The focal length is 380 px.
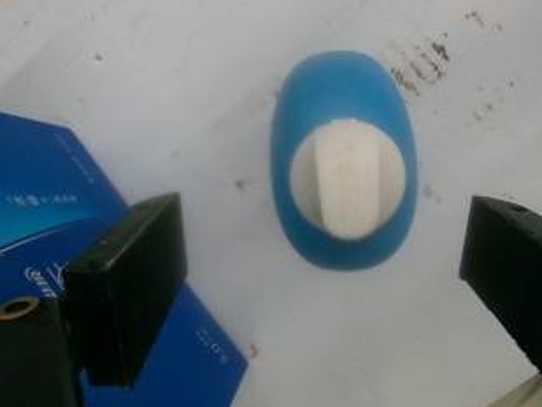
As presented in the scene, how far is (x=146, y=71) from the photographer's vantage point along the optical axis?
307mm

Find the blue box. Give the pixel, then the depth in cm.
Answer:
(20, 221), 20.1 cm

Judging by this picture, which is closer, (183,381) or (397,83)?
(183,381)

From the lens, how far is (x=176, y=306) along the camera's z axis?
27.9 centimetres

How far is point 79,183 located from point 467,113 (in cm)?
28.5

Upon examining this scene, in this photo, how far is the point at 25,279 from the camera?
0.180 meters

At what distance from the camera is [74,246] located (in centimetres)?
22.5

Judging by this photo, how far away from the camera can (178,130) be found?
0.306 metres

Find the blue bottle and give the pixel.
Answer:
(344,158)

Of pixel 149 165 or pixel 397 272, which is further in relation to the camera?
pixel 149 165

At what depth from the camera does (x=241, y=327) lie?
310mm

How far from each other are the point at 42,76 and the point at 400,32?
28.8 centimetres

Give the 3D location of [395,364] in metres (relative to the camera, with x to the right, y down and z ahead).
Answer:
(0.098, 0.126, 0.294)

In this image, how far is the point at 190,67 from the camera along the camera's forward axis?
301 millimetres

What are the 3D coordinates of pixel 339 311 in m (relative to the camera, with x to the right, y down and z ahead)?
(0.054, 0.085, 0.298)

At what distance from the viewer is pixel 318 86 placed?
0.127 m

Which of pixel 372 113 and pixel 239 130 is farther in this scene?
pixel 239 130

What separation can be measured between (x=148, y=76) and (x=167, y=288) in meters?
0.254
